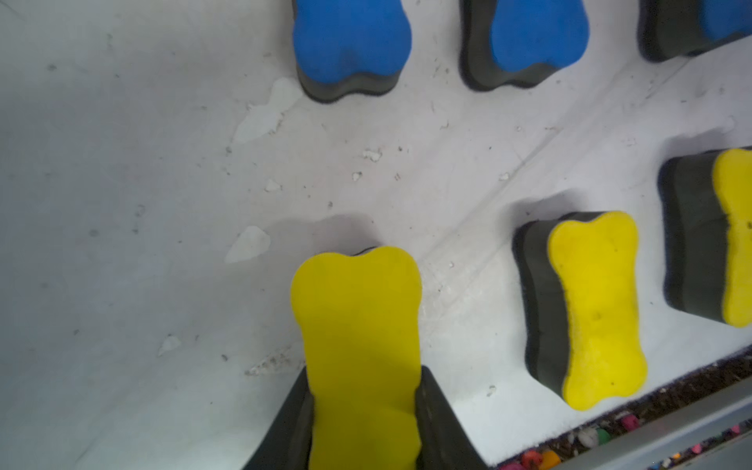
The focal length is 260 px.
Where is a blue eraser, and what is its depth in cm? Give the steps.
Pixel: (351, 36)
Edge pixels: (294, 50), (410, 50)
Apparent size = 410 - 294 = 116 px
True size ≈ 3.6 cm
Depth = focal length × true size / apparent size = 260 × 3.6 / 116 = 8.1 cm
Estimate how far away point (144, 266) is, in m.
0.096
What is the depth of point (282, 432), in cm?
6.5
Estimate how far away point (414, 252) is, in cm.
11.0
